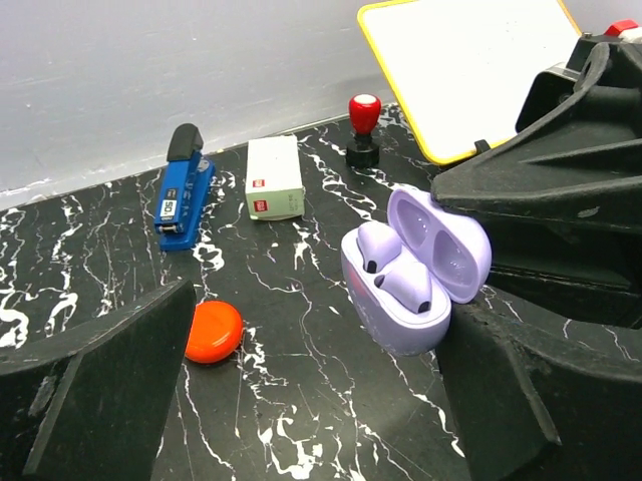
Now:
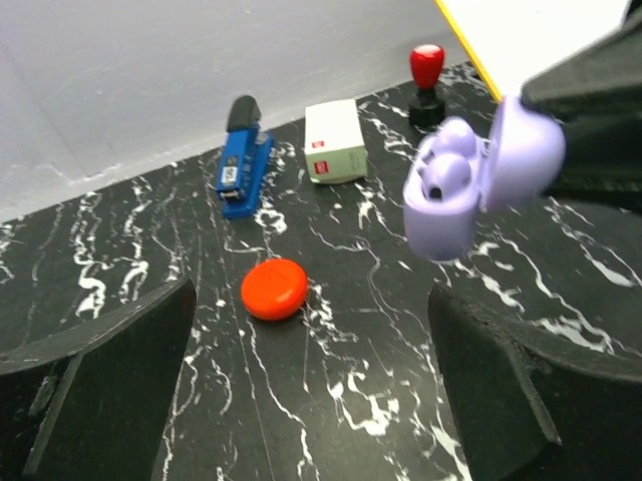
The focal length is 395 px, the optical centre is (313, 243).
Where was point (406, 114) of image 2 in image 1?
[344, 153]
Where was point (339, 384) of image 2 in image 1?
[269, 429]
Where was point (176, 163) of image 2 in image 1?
[110, 184]
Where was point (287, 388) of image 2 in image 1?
[219, 433]
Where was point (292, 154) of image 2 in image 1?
[232, 185]
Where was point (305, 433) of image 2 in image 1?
[235, 479]
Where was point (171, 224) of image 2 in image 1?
[104, 253]
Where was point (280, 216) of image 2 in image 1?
[218, 252]
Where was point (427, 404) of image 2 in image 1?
[348, 448]
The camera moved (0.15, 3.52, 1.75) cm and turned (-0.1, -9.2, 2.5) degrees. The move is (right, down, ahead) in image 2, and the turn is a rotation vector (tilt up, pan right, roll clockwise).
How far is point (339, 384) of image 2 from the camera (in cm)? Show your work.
Same point in image 1: (269, 429)
Lens distortion: small
Without the rotation = (269, 429) rotated by (0.1, 9.2, -2.5) degrees = (341, 428)
Parallax in y = 428 - 384 = 44 px
Pixels from centre = 428 - 243 = 185 px
Depth = (focal length · move down - pixels from centre · move ahead) / parallax = (395 · 3.52 - 185 · 1.75) / 44 = (1390.4 - 323.75) / 44 = 1066.65 / 44 = 24.2 cm
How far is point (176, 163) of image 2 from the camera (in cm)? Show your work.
Same point in image 1: (110, 184)
Lens distortion: small
Without the rotation = (110, 184) rotated by (0.1, 9.2, -2.5) degrees = (182, 194)
Parallax in y = 194 - 163 = 31 px
Pixels from centre = 194 - 243 = -49 px
Depth = (focal length · move down - pixels from centre · move ahead) / parallax = (395 · 3.52 - (-49) · 1.75) / 31 = (1390.4 - (-85.75)) / 31 = 1476.15 / 31 = 47.6 cm
